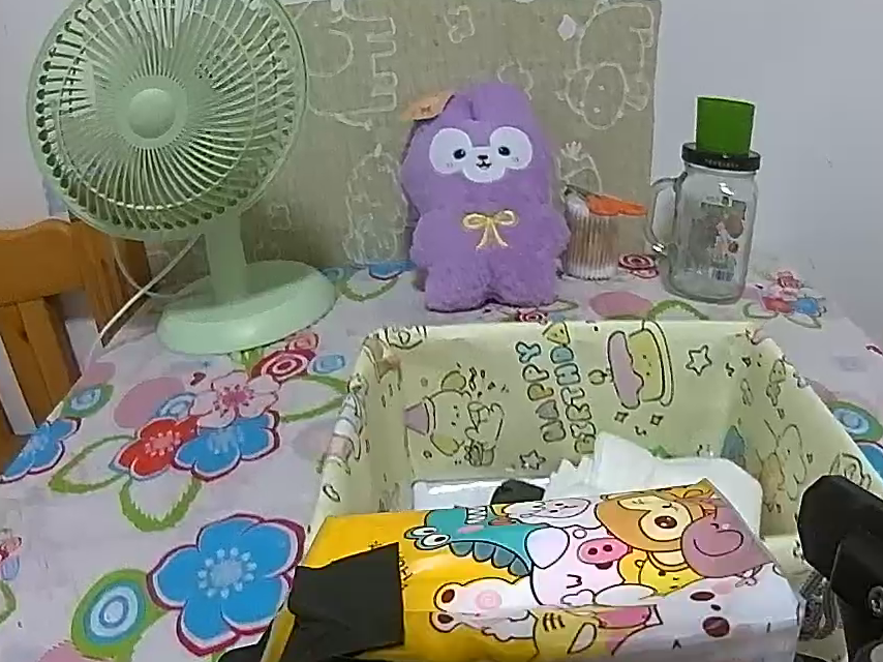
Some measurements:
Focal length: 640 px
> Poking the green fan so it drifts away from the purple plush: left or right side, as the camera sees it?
Right
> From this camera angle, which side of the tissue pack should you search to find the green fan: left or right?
Left
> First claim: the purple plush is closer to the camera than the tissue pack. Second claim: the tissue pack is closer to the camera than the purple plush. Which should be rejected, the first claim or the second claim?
The first claim
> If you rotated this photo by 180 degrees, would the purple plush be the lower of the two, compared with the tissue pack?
Yes
